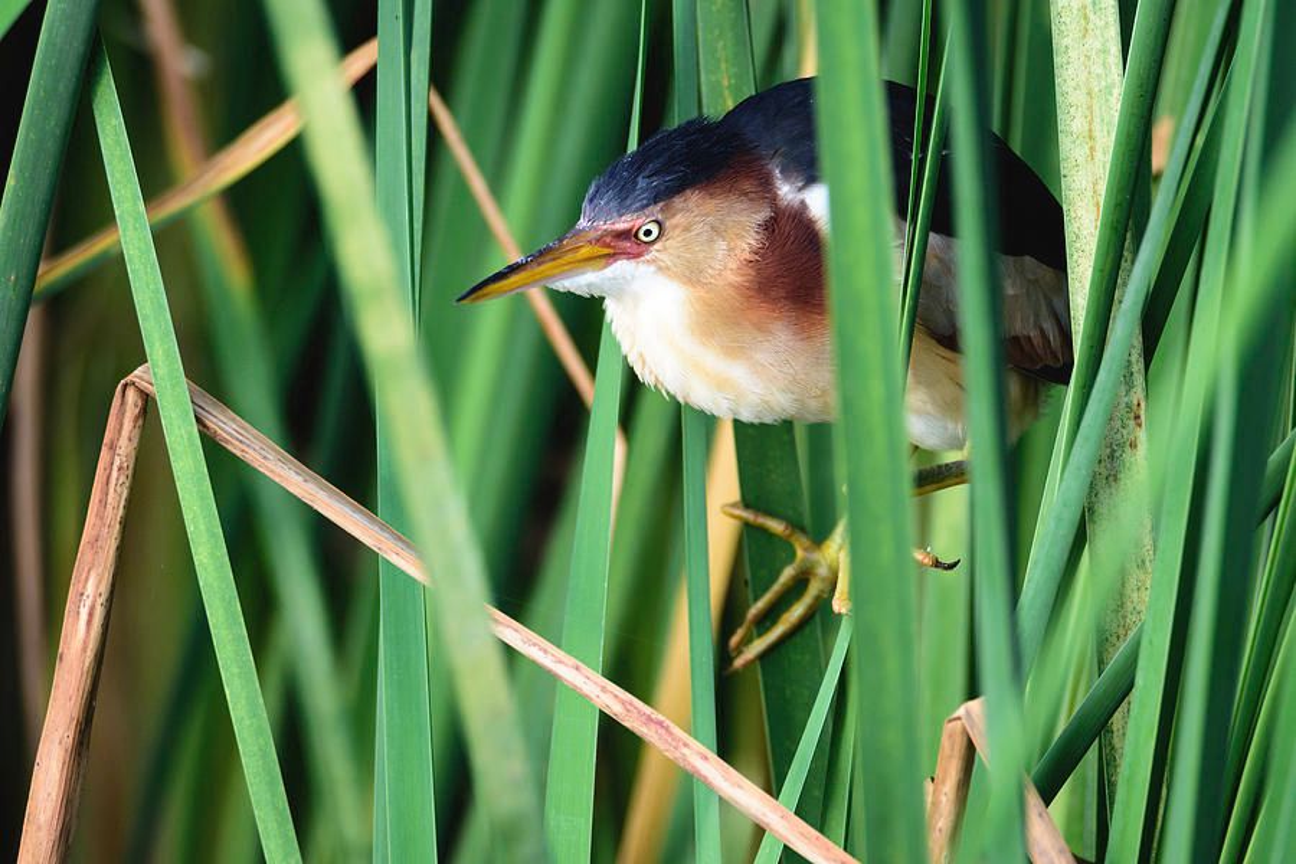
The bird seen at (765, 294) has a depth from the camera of 60.9 cm.
